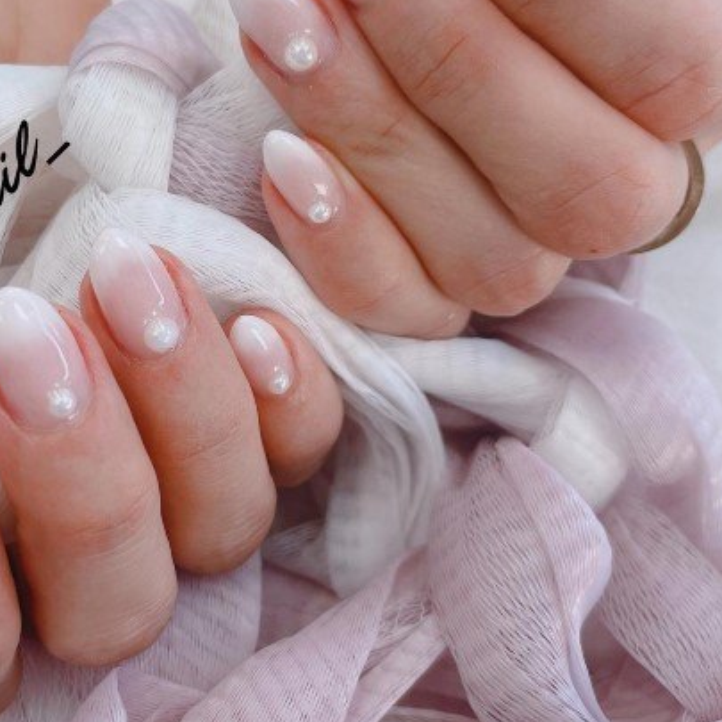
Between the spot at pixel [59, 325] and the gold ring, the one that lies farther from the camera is the gold ring.
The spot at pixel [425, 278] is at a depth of 19.3 centimetres.
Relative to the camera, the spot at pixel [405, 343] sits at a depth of 19.5 centimetres.
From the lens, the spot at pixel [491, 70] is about 18.1 centimetres away.
